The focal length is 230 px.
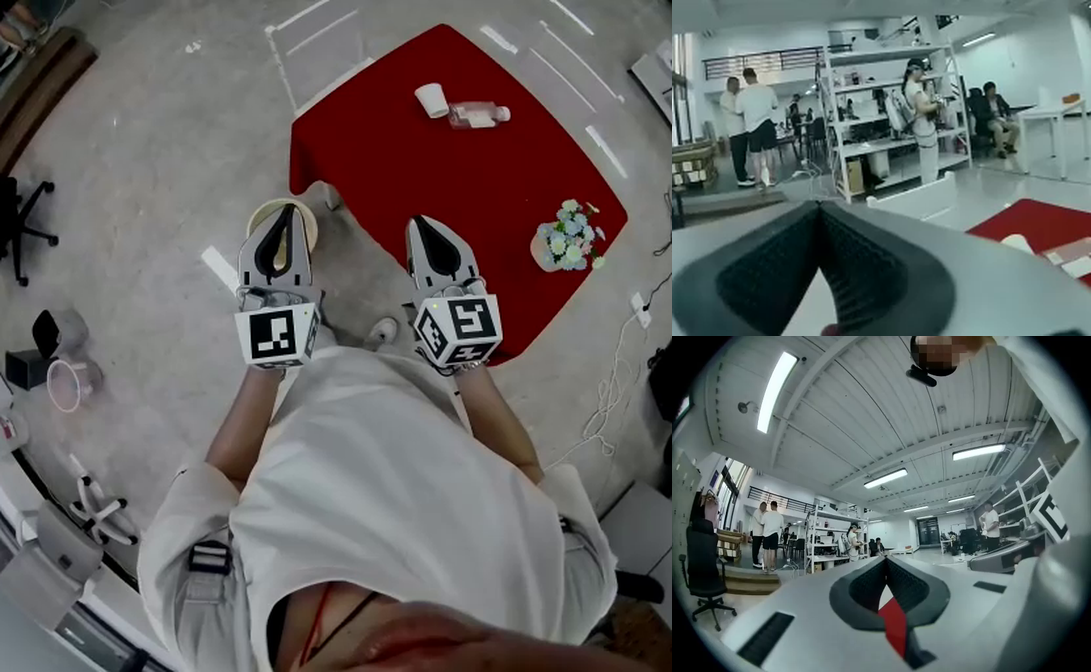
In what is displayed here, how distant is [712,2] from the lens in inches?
68.70

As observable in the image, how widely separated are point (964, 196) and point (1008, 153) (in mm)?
1713

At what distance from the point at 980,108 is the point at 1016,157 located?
3.165 ft

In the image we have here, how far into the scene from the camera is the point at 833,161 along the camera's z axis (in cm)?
325.6

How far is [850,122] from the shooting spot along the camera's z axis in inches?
104.48

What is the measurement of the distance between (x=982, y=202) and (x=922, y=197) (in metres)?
1.880

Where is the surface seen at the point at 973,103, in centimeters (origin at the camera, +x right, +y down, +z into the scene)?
(160.4, -101.2, 391.0)

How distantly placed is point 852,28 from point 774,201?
14.733 ft

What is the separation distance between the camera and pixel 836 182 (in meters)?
3.328

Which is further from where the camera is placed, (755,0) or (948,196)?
(755,0)

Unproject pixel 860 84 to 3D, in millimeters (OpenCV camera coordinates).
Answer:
(-232, -1017, 2724)

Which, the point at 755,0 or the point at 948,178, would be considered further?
the point at 755,0

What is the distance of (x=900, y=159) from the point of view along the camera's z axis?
3748 mm

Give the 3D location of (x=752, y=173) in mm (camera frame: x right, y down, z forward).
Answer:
(-1866, 168, 3169)

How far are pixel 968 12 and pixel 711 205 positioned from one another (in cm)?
528.4

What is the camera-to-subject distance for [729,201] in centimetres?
265.4

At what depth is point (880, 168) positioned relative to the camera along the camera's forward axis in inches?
120.38

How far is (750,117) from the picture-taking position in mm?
2639

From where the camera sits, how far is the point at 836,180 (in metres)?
3.321

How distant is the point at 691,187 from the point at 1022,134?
461.3 cm
